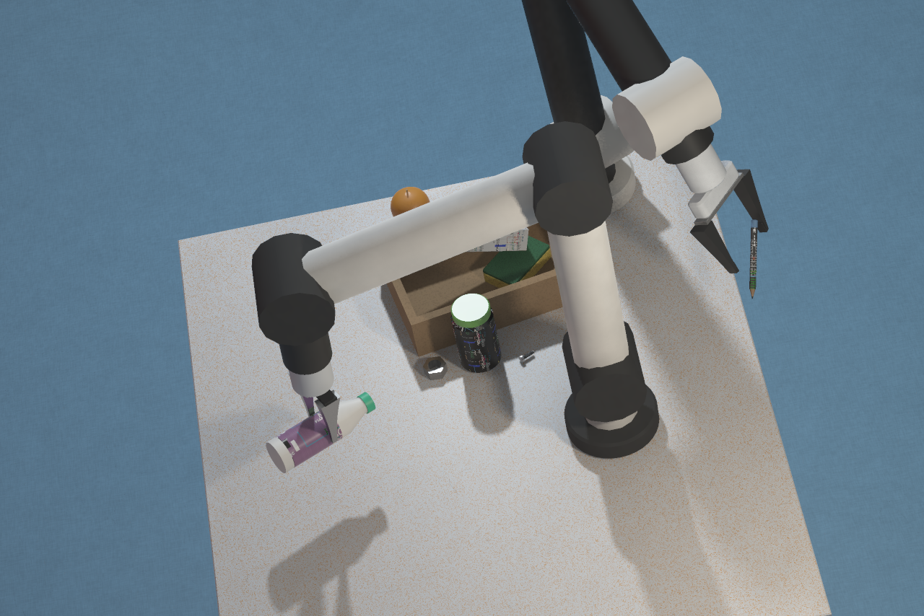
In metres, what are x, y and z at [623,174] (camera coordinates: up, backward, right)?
(0.214, -4.686, 0.259)

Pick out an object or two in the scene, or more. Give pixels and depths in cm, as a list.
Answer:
- nut (434,363): 451.4 cm
- pencil (753,257): 430.2 cm

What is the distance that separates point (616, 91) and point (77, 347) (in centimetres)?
124.1

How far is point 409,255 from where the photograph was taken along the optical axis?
157.80 inches

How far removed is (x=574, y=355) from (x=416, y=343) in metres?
0.354

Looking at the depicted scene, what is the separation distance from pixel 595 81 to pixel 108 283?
5.513ft

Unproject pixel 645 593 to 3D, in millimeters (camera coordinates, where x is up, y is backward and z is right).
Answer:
(-409, -4180, 263)

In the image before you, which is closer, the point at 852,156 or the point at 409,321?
the point at 409,321

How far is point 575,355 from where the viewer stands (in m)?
4.247

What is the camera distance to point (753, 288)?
4.300m

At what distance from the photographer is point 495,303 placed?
4.508 metres

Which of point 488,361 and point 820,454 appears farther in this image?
point 820,454

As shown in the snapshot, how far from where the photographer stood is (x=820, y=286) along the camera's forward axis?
5653 mm

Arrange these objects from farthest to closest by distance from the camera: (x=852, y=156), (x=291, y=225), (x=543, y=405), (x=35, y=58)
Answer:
(x=35, y=58), (x=852, y=156), (x=291, y=225), (x=543, y=405)

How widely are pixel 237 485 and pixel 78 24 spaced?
2.295 m

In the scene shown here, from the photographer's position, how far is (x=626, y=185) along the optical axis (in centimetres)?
467.1

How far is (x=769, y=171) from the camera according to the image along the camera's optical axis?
19.273 ft

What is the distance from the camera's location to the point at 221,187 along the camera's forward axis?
606.3cm
